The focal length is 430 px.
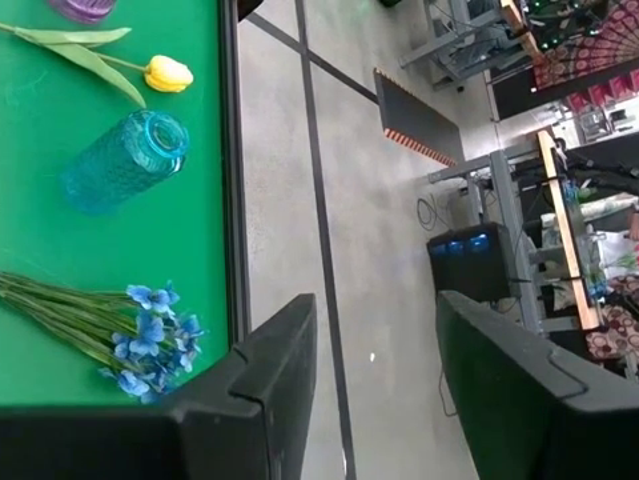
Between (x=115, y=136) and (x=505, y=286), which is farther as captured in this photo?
(x=505, y=286)

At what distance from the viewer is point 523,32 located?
302.7cm

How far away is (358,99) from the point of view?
261.6 cm

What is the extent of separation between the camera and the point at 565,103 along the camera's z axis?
4716 mm

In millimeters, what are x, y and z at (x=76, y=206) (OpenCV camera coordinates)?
(-218, -31, 389)

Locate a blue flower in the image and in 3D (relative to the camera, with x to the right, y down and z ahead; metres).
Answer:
(145, 339), at (-0.149, 0.085, 0.371)

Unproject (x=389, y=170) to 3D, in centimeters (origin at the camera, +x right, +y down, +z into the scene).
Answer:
(44.3, -44.3, 272.4)

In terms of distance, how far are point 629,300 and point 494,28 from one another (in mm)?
2054

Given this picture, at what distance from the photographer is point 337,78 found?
8.139 feet

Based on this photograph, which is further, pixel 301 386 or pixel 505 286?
pixel 505 286

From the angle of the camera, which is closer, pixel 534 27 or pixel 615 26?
pixel 534 27

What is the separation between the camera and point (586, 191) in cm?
288.8

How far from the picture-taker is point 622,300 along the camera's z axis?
2.580m

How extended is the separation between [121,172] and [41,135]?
0.112m

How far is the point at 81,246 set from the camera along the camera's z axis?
1.269 feet

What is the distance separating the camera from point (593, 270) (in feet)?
8.654

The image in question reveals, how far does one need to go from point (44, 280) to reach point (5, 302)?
31 mm

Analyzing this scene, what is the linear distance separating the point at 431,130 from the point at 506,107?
217.2 centimetres
